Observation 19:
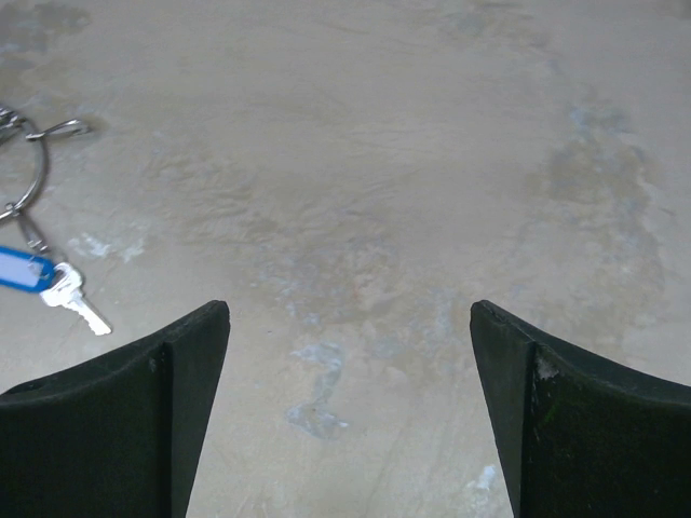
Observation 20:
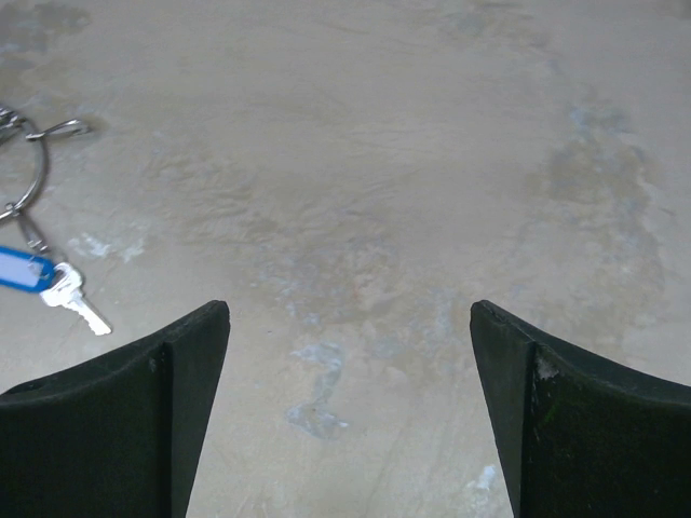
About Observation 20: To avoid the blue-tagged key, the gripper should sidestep right.
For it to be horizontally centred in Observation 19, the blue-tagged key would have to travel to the right.
